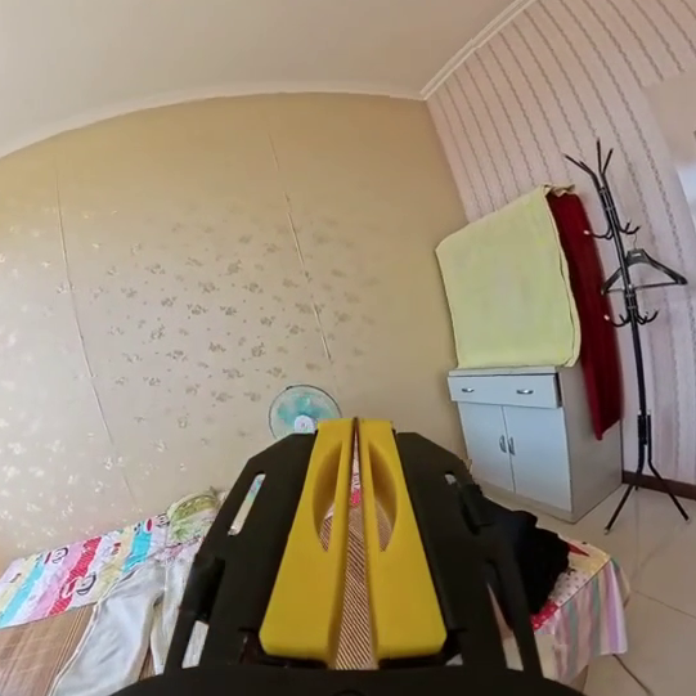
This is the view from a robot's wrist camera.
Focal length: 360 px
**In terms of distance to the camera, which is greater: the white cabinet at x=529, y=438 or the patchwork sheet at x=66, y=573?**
The white cabinet.

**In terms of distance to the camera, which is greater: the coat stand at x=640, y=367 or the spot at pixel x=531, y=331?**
The spot at pixel x=531, y=331.

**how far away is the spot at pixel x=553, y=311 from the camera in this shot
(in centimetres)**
173.4 cm.

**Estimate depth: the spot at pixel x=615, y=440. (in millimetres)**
1787 mm.

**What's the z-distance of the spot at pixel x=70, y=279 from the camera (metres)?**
1.726 m.

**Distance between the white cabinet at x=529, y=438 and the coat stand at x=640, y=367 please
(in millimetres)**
721 mm.

